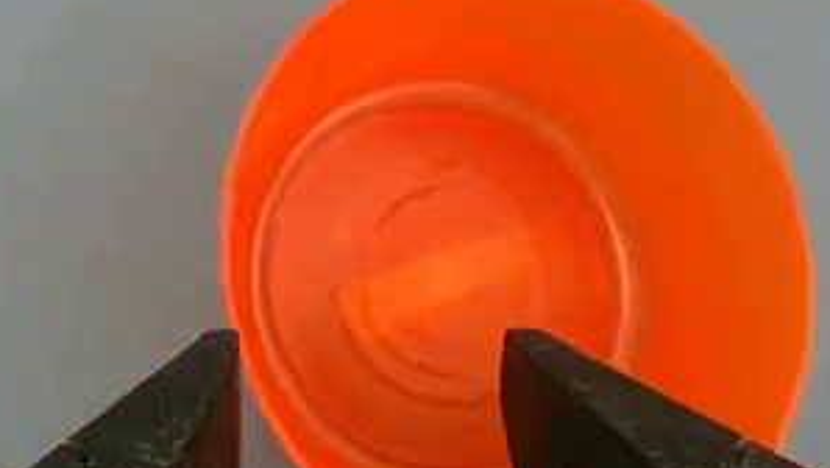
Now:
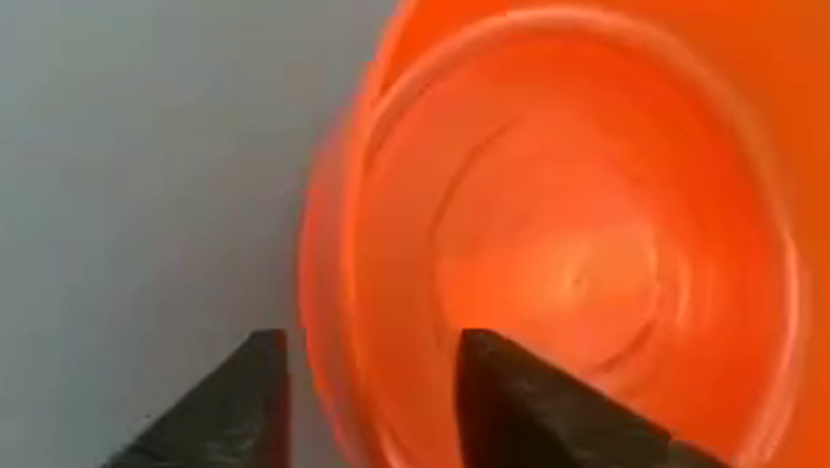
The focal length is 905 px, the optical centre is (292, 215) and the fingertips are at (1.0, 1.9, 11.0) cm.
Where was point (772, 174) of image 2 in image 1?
[601, 194]
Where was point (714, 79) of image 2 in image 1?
[544, 126]
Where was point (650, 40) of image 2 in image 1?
[490, 105]
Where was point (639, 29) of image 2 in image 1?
[480, 99]
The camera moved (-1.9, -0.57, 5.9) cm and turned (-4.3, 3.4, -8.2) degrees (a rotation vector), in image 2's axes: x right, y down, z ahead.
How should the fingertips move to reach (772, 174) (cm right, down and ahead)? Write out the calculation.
In image 1: (601, 194)
Lens distortion: small
With the camera's turn undone = (601, 194) rotated by (4.3, -3.4, 8.2) degrees = (548, 167)
Shift in x = 548 - 772 = -224 px
Pixels from centre = 548 - 292 = 256 px
Depth = (focal length * move right - pixels from centre * move ahead) / shift = (905 * (-1.9) - 256 * 5.9) / (-224) = (-1719.5 - 1510.4) / (-224) = -3229.9 / (-224) = 14.4 cm
Right of the camera = (x - centre x) * depth / focal length = (772 - 292) * 14.4 / 905 = 7.6 cm
Down from the camera = (y - centre y) * depth / focal length = (174 - 215) * 14.4 / 905 = -0.7 cm
Offset = (right, down, depth) - fingertips = (7.6, -0.7, 14.4) - (1.0, 1.9, 11.0) = (6.6, -2.6, 3.4) cm
If I closed now, would that point be between the fingertips? no
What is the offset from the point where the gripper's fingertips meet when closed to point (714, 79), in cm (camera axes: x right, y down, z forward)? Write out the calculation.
In image 1: (544, 126)
Lens distortion: small
With the camera's turn undone = (544, 126) rotated by (4.3, -3.4, 8.2) degrees = (504, 92)
Shift in x = 504 - 714 = -210 px
Pixels from centre = 504 - 292 = 212 px
Depth = (focal length * move right - pixels from centre * move ahead) / shift = (905 * (-1.9) - 212 * 5.9) / (-210) = (-1719.5 - 1250.8) / (-210) = -2970.3 / (-210) = 14.1 cm
Right of the camera = (x - centre x) * depth / focal length = (714 - 292) * 14.1 / 905 = 6.6 cm
Down from the camera = (y - centre y) * depth / focal length = (79 - 215) * 14.1 / 905 = -2.1 cm
Offset = (right, down, depth) - fingertips = (6.6, -2.1, 14.1) - (1.0, 1.9, 11.0) = (5.6, -4.0, 3.1) cm
If I closed now, would that point be between the fingertips? no
